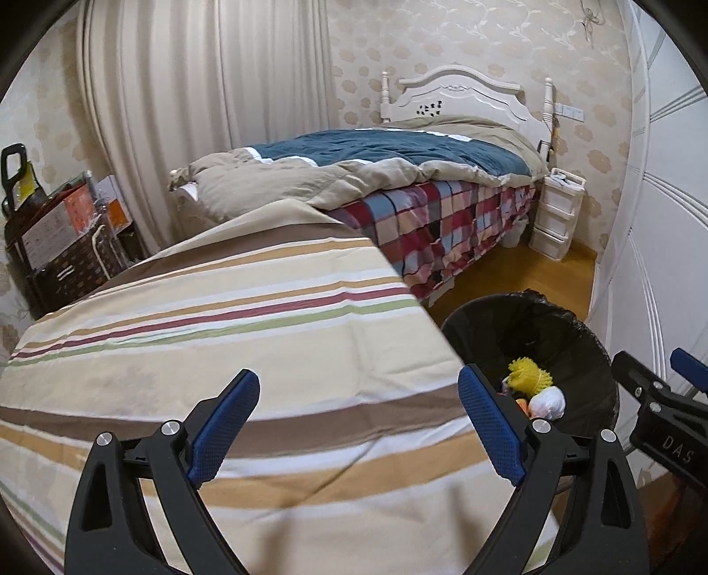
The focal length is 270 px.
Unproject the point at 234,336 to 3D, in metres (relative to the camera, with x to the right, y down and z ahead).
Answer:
(-0.113, 0.037, 0.235)

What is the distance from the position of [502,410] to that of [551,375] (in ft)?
1.236

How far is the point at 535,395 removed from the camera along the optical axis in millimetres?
304

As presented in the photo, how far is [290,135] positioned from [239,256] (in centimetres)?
212.8

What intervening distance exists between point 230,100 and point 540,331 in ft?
7.070

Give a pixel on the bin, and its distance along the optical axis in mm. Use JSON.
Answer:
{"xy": [553, 319], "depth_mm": 336}

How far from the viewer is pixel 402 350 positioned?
0.212m

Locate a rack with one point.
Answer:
(67, 230)

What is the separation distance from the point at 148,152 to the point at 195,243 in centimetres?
170.3

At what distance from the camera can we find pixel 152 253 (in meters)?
1.527

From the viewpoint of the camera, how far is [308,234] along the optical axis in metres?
0.368

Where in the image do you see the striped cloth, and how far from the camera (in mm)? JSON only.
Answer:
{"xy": [221, 336], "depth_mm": 235}

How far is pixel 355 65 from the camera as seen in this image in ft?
6.375

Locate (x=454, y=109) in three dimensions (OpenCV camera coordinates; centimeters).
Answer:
(80.6, -153.6, 172.3)

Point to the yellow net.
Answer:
[527, 376]

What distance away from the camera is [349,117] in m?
2.284

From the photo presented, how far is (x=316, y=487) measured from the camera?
13.2cm

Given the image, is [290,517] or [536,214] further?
[536,214]

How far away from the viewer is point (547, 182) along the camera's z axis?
4.191 feet

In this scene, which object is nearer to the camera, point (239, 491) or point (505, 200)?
point (239, 491)
